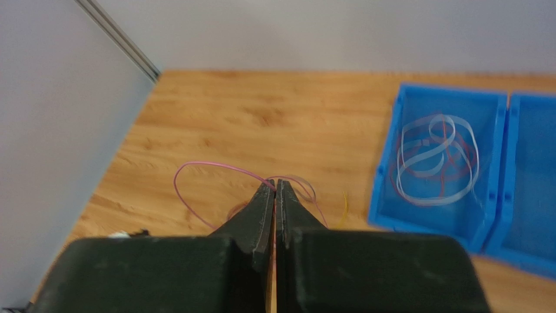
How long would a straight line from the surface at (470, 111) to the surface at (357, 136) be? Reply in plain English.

Around 20.0 centimeters, point to point.

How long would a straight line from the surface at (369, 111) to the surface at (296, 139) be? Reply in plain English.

Around 17.0 centimeters, point to point.

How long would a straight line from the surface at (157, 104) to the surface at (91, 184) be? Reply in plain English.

Around 29.5 centimeters, point to point.

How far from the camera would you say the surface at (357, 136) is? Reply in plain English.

Its depth is about 58.8 centimeters.

